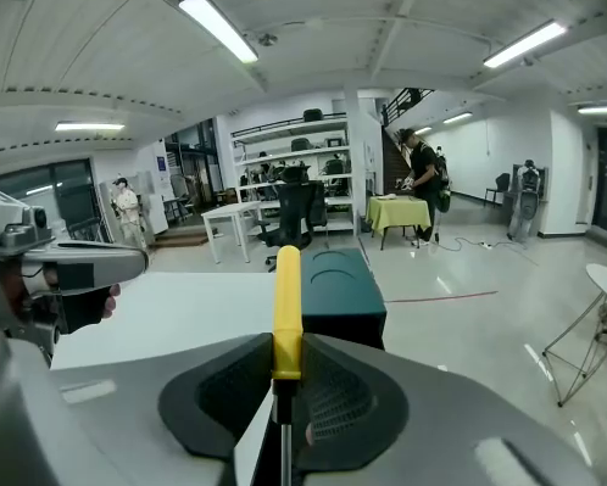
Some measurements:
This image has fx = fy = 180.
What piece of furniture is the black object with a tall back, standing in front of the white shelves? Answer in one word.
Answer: Chair
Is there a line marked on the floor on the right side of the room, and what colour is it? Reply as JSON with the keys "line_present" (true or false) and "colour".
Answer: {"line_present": true, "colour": "red"}
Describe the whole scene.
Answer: A gripper holds a tool with a yellow handle in front of a white work surface, in a large, bright indoor room. Behind it are an office chair, tall white shelves and a table with a yellowish-green cover, with a person in dark clothes standing beside it. Other people or figures stand farther to the left and right, and long lights hang from the white ceiling.
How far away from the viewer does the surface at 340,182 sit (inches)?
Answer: Around 148 inches.
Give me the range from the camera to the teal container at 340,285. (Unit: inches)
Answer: Around 12 inches.
